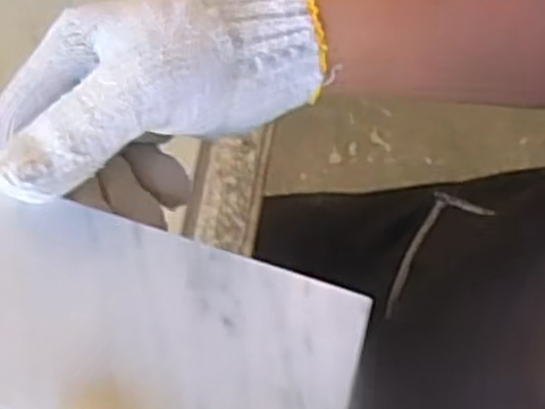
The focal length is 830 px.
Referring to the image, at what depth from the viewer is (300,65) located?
1.052 feet

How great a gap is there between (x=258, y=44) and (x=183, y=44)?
0.094ft

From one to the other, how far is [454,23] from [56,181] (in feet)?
0.623

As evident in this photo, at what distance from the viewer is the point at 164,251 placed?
0.303 meters

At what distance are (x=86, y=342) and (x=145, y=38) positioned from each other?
110 mm

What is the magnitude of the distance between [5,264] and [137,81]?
0.079m

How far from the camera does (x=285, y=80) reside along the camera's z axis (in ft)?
1.060

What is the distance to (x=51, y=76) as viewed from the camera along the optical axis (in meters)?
0.301

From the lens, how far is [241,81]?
0.312 m

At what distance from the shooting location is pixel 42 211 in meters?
0.289

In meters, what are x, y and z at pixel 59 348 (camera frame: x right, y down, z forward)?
(-0.074, 0.050, 0.285)

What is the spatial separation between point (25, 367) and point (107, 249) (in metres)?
0.050

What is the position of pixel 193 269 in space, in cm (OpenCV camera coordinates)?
(-2.9, 2.4, 30.5)

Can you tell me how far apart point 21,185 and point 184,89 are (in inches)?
2.64

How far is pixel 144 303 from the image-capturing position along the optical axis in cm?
29.9

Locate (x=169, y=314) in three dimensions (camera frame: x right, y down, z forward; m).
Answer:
(-0.037, 0.040, 0.301)

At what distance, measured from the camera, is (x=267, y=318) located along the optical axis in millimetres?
312

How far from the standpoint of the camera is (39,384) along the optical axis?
0.280 metres
